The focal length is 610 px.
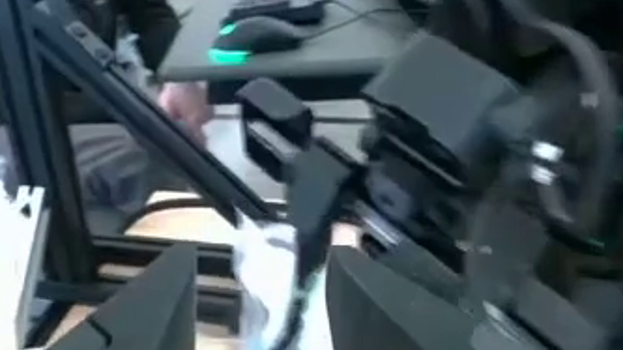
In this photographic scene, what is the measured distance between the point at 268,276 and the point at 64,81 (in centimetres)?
22.8

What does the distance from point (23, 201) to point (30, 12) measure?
0.140 meters

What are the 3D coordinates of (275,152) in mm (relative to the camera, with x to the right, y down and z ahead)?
(-19, -12, 313)

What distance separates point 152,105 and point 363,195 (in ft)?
0.559

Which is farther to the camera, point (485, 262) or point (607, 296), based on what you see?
point (607, 296)

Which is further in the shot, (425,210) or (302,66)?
(302,66)

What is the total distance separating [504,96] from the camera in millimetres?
225

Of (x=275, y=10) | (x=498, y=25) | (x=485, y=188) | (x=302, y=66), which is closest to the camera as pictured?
(x=485, y=188)

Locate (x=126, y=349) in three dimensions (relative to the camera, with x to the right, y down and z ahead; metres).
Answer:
(-0.020, 0.019, 0.065)

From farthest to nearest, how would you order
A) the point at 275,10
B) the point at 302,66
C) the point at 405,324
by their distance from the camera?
the point at 275,10
the point at 302,66
the point at 405,324

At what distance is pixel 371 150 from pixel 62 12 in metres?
0.220

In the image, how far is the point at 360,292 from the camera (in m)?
0.089

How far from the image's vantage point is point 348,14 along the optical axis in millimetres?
955

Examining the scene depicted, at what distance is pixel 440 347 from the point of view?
0.236 feet

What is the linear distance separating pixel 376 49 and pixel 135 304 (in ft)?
2.467

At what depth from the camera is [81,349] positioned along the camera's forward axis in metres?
0.064

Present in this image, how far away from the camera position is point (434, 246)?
26.8cm

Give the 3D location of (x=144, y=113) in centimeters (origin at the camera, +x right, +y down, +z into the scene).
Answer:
(-10.9, -4.0, 38.5)

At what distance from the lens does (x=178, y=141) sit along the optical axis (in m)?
0.392

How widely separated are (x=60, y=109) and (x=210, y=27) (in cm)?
54.2

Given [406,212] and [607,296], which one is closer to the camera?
[406,212]

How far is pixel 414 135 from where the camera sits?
252 mm

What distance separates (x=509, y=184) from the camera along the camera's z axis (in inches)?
9.66
